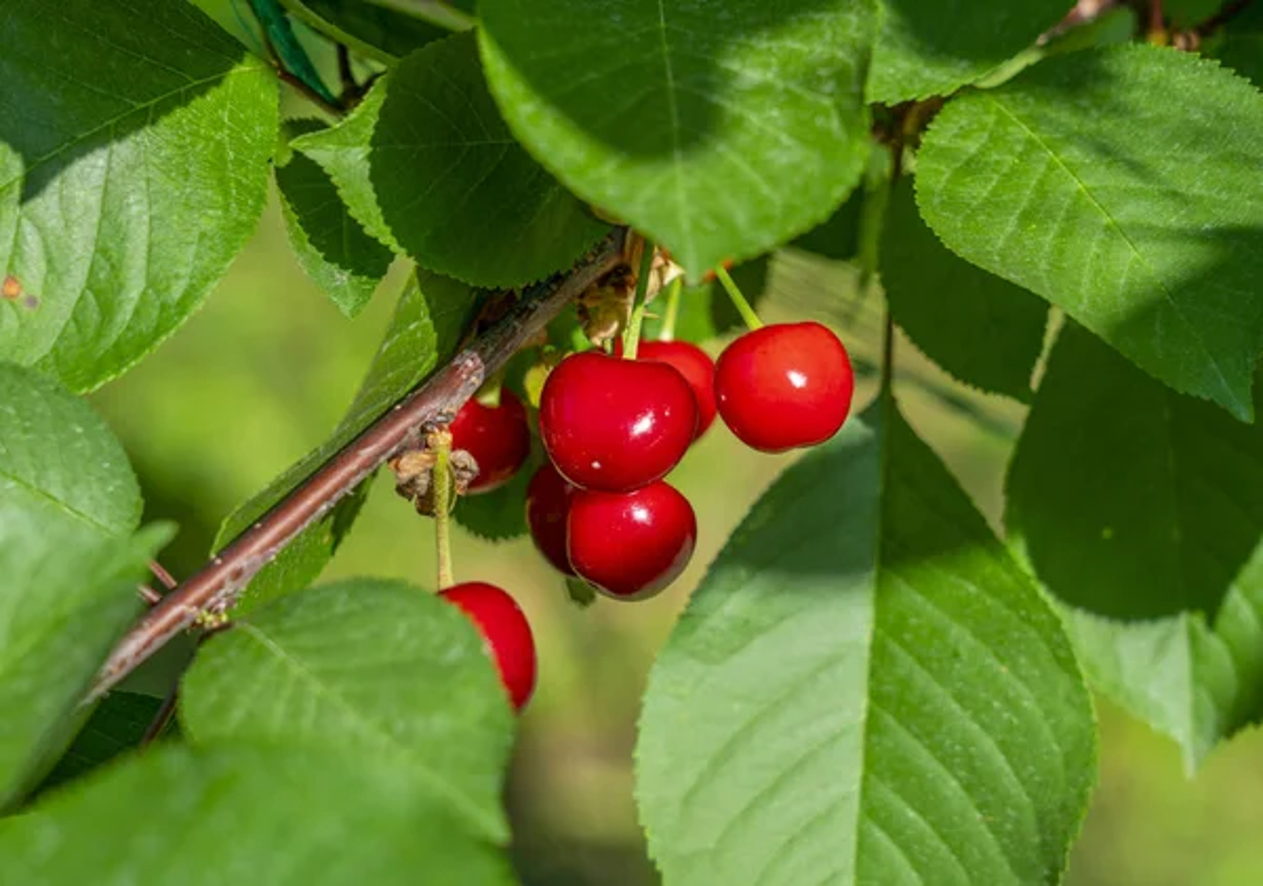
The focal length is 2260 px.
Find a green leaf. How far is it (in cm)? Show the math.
Pixel: (363, 689)
Opposite edges: (203, 651), (510, 727)
Size in pixels = sqrt((510 - 203)^2 + (727 - 651)^2) = 316 px
Physical size ≈ 3.5 cm
Distance = focal length * physical size / size in pixels = 2260 * 3.5 / 316 = 25.0 cm
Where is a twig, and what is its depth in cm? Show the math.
Pixel: (352, 464)
Opposite edges: (87, 699), (626, 232)
Size in pixels = sqrt((626 - 87)^2 + (699 - 232)^2) = 713 px
Physical size ≈ 9.2 cm
Distance = focal length * physical size / size in pixels = 2260 * 9.2 / 713 = 29.2 cm
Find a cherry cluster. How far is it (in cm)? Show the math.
Pixel: (634, 457)
Opposite edges: (445, 596), (824, 327)
Size in pixels = sqrt((824 - 445)^2 + (596 - 327)^2) = 465 px
Physical size ≈ 6.4 cm
Distance = focal length * physical size / size in pixels = 2260 * 6.4 / 465 = 31.1 cm
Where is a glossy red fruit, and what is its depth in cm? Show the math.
Pixel: (615, 419)
Opposite edges: (539, 415), (695, 426)
Size in pixels = sqrt((695 - 539)^2 + (426 - 415)^2) = 156 px
Physical size ≈ 2.1 cm
Distance = focal length * physical size / size in pixels = 2260 * 2.1 / 156 = 30.4 cm
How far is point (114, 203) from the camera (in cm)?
30.4
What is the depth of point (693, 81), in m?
0.25
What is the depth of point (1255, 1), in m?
0.41
